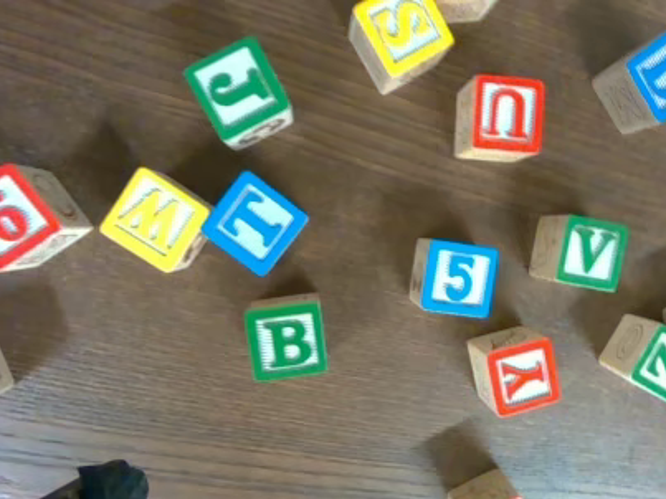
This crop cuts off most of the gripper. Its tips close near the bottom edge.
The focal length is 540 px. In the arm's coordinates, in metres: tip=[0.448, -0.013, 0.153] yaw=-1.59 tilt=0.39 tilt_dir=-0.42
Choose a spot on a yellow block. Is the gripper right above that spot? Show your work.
Yellow block: at (157, 213)
Spot straight below the gripper: (353, 335)
Gap right in the image ≈ -0.077 m
Gap up in the image ≈ 0.054 m
Image right, in the arm's axes = (cos(yaw), sin(yaw)) = (cos(-1.59), sin(-1.59)) = (-0.019, -1.000)
Image up, in the arm's axes = (-sin(yaw), cos(yaw)) = (1.000, -0.019)
Move = gap right * image right + gap up * image up = -0.077 * (-0.019, -1.000) + 0.054 * (1.000, -0.019) = (0.055, 0.076) m
Target = tip + move = (0.448, -0.013) + (0.055, 0.076) = (0.503, 0.063) m
Length of the move = sqrt(0.055^2 + 0.076^2) = 0.094 m
Lined up (within 0.02 m)? 0.094 >= 0.02, so no
